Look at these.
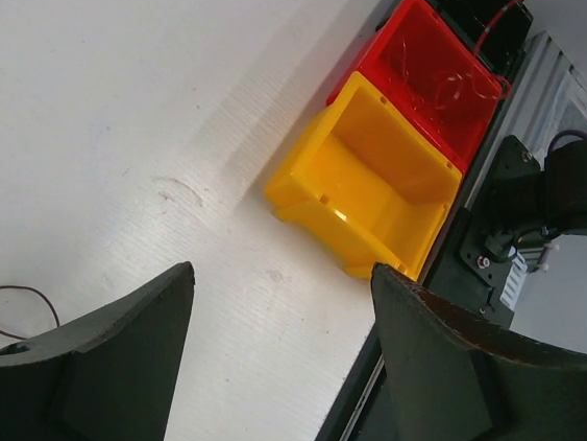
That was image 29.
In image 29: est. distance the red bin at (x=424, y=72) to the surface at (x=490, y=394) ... 43.8 cm.
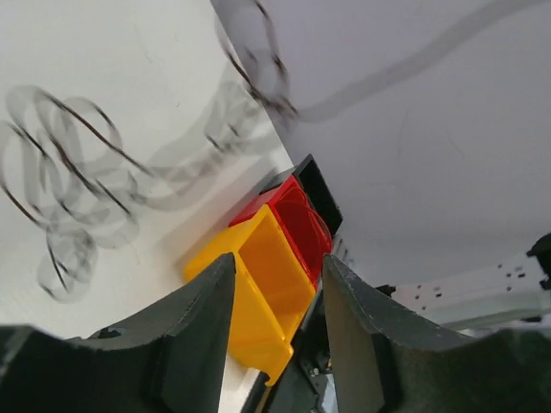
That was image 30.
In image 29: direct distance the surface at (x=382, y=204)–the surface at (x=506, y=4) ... 27.2 cm.
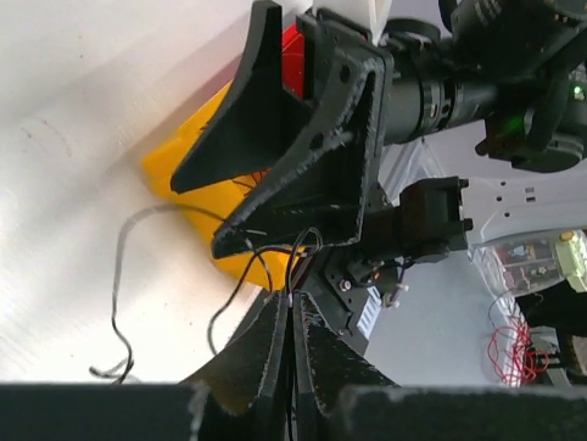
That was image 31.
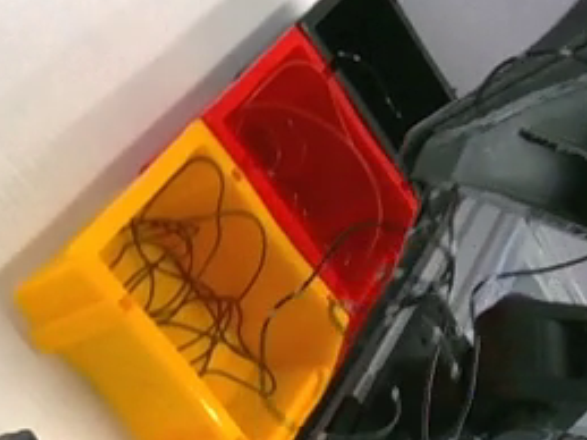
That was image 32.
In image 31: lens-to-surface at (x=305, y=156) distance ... 23.0 cm.
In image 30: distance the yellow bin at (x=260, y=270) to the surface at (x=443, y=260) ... 52.0 cm.
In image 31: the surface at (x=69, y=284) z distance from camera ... 33.8 cm.
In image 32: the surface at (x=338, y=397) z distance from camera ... 59.6 cm.
